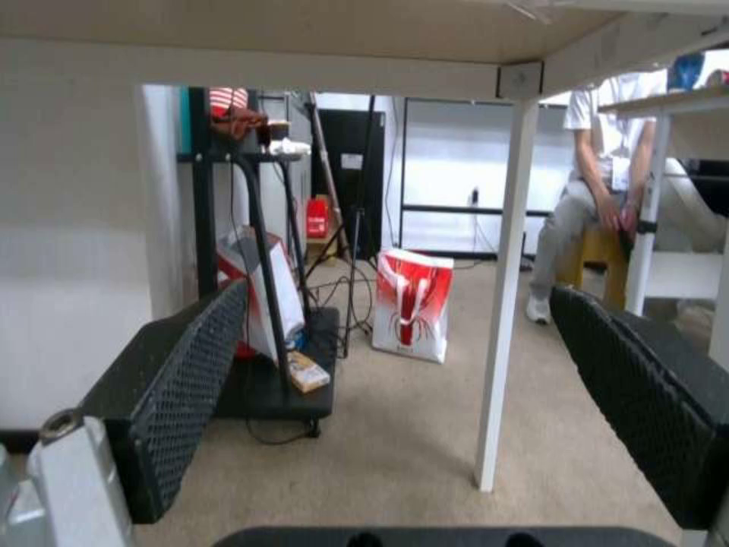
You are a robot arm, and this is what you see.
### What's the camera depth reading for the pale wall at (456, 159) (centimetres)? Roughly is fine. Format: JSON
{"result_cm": 292}

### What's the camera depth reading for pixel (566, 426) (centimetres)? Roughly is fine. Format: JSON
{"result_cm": 113}

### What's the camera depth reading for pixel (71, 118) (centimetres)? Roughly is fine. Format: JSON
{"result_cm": 79}

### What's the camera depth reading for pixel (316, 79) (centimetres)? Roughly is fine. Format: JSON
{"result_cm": 69}

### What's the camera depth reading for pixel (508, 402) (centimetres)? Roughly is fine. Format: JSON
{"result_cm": 123}

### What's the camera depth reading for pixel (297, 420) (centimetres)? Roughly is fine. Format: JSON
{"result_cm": 110}

